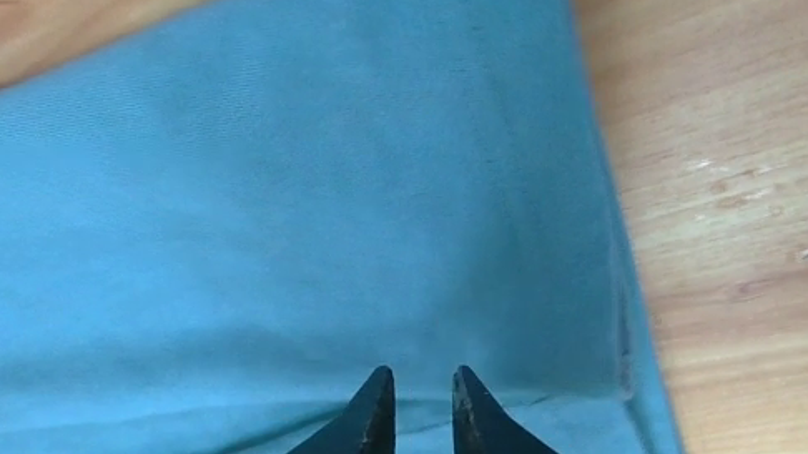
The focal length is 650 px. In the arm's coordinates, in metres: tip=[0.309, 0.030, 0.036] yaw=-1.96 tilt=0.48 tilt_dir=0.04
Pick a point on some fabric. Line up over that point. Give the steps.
Fabric: at (338, 172)
Going straight down, the gripper lands at: (441, 344)
Offset right in the picture ≈ -0.025 m
Offset up in the picture ≈ 0.044 m
Picture right, in the arm's axes = (cos(yaw), sin(yaw)) = (cos(-1.96), sin(-1.96)) = (-0.379, -0.925)
Picture up, in the arm's axes = (-sin(yaw), cos(yaw)) = (0.925, -0.379)
Move = offset right × picture right + offset up × picture up = -0.025 × (-0.379, -0.925) + 0.044 × (0.925, -0.379) = (0.050, 0.006) m
Target = tip + move = (0.309, 0.030) + (0.050, 0.006) = (0.359, 0.036) m
Distance to move = √(0.050² + 0.006²) = 0.050 m
Already lined up (within 0.02 m)? 0.050 ≥ 0.02, so no
